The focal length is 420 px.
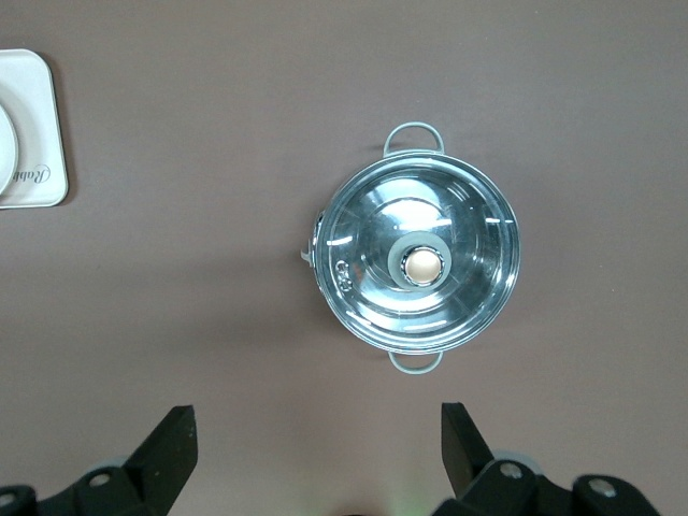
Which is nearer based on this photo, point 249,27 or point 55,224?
point 249,27

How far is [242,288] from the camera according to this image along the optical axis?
641mm

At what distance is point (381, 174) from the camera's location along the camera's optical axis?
1.607 ft

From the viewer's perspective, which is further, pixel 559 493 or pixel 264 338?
pixel 264 338

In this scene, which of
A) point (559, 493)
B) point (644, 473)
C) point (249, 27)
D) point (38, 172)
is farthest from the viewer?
point (644, 473)

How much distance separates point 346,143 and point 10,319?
0.606 m

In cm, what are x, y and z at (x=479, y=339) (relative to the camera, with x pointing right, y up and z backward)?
(20.6, -12.3, -64.2)

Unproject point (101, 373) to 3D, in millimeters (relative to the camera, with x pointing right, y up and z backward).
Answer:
(-401, -186, -674)

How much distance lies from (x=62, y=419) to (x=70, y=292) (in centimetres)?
22.3

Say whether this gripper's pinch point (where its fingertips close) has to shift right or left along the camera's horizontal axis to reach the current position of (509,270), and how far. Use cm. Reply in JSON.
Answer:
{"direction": "right", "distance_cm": 20.8}

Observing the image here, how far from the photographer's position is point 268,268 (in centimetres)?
63.4

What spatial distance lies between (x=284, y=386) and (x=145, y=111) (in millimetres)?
466

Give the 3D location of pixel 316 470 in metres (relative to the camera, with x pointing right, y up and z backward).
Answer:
(-0.050, -0.351, -0.690)

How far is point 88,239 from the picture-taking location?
0.636 m

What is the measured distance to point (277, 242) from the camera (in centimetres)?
62.7

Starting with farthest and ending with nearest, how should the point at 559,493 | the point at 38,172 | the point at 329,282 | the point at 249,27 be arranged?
the point at 38,172, the point at 249,27, the point at 329,282, the point at 559,493

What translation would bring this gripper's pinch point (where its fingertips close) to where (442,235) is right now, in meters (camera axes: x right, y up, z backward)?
(0.144, 0.093, -0.418)

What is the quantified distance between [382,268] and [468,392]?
0.260 meters

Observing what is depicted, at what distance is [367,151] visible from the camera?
1.969 ft

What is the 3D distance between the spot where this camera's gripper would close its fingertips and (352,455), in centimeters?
58.3

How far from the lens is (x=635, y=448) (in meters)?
0.664

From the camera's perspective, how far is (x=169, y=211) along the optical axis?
62.5 cm

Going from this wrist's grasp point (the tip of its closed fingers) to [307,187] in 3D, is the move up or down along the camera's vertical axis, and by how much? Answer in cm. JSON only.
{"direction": "up", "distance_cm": 16.6}

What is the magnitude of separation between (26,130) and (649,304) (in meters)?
0.967

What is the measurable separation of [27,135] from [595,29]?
823 mm

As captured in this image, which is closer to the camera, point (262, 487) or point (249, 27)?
point (249, 27)

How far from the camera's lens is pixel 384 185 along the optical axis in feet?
1.812
